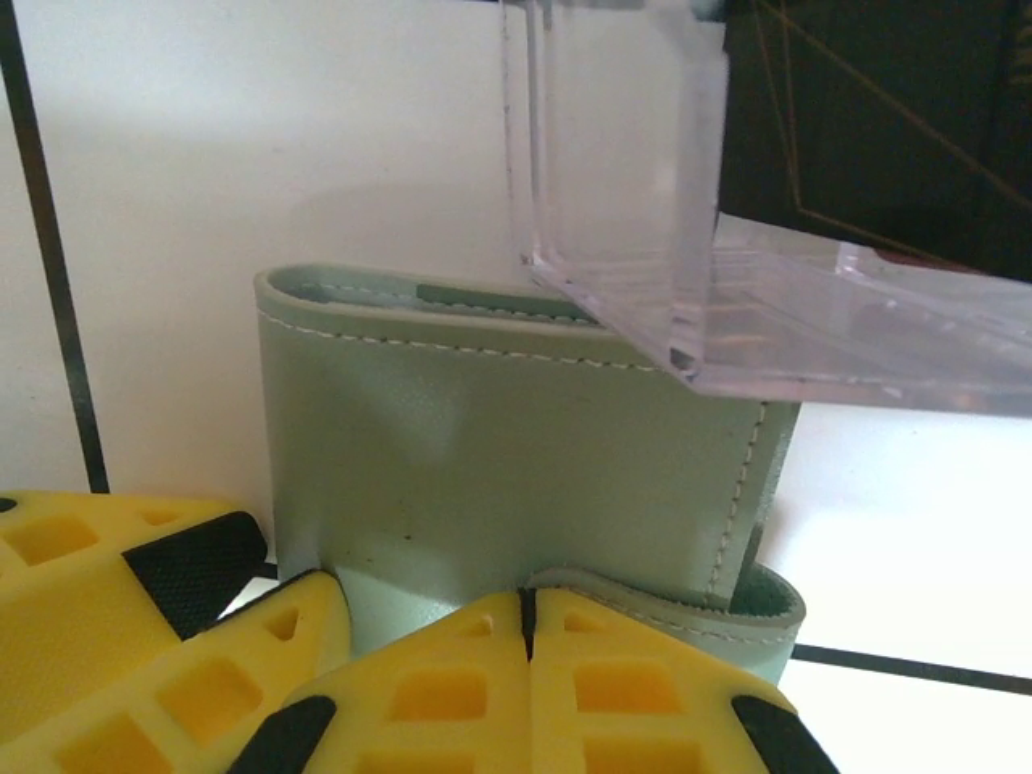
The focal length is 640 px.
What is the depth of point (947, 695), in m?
0.117
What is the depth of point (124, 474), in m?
0.117
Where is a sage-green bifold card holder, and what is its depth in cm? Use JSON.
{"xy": [471, 442], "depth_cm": 8.5}
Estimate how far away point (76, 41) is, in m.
0.088
